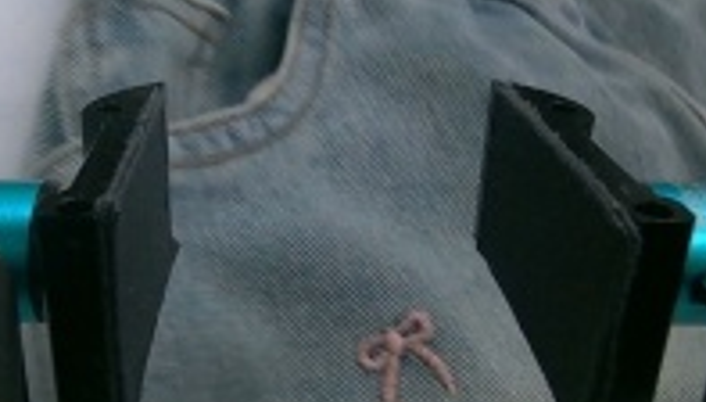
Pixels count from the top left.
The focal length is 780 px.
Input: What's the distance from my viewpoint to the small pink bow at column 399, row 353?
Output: 16.1 cm
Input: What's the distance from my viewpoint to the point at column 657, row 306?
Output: 8.1 cm
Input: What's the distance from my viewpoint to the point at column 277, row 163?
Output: 17.8 cm
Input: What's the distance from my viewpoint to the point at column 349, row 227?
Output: 17.4 cm
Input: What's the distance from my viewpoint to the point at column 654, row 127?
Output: 23.0 cm
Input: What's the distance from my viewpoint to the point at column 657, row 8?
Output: 25.8 cm
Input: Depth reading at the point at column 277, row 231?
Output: 16.8 cm
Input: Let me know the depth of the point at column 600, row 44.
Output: 24.1 cm
